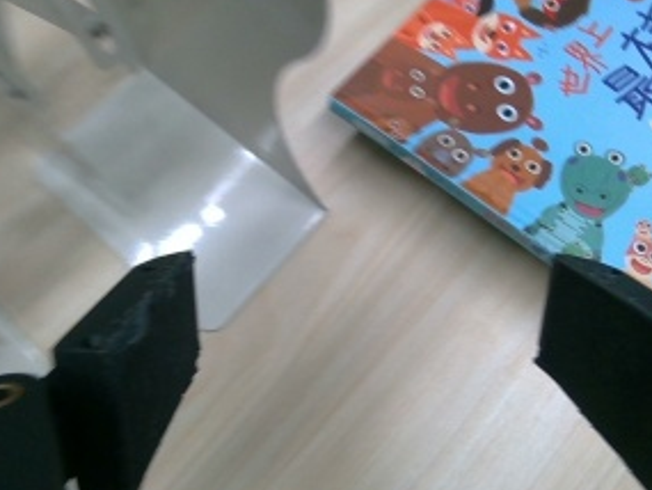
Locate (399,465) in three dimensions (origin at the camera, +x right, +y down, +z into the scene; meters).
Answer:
(0.032, 0.097, 0.216)

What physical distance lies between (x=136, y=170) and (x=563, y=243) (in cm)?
21.0

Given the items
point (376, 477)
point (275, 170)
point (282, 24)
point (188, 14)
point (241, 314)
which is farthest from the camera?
point (275, 170)

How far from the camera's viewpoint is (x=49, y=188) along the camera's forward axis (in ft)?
0.841

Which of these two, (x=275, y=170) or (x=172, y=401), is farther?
(x=275, y=170)

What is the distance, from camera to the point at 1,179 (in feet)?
0.849

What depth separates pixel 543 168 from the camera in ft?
0.732

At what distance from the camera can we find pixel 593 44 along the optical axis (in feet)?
0.812

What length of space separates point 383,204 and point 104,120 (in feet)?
0.516

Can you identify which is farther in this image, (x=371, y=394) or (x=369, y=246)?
(x=369, y=246)

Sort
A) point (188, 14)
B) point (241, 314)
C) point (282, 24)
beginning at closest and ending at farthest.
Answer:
point (282, 24) → point (188, 14) → point (241, 314)

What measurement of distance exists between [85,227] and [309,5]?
17.5cm

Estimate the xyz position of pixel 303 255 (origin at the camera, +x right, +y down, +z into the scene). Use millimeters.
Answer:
(-11, 5, 247)

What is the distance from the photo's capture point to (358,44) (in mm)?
289

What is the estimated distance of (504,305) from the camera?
0.782 feet

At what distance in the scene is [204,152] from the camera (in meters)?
0.263

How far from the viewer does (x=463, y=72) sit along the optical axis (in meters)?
0.242

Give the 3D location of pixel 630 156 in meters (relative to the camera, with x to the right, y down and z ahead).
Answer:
(0.138, -0.040, 0.225)

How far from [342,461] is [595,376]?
157 millimetres

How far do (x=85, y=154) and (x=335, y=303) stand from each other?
154 mm

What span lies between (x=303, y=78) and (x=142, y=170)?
101 mm

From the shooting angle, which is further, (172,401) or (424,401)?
(424,401)

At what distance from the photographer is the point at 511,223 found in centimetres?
21.4
